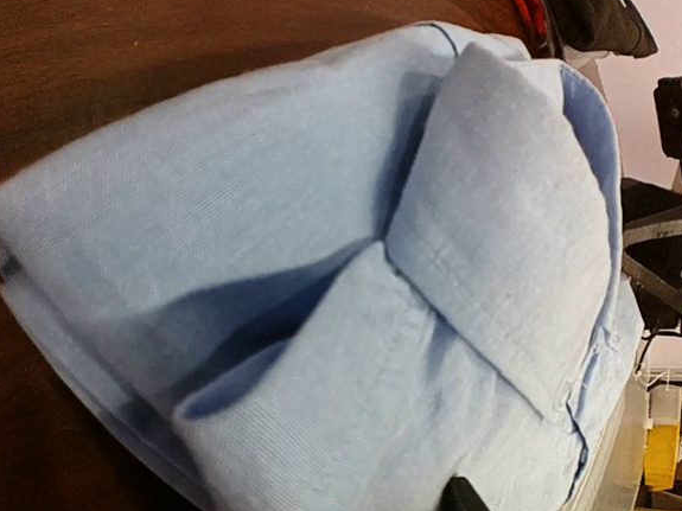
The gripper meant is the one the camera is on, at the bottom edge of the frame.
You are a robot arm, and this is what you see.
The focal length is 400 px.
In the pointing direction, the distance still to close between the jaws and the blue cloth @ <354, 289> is 1 cm.
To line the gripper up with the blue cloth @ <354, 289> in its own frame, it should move 1 cm left and 5 cm up.
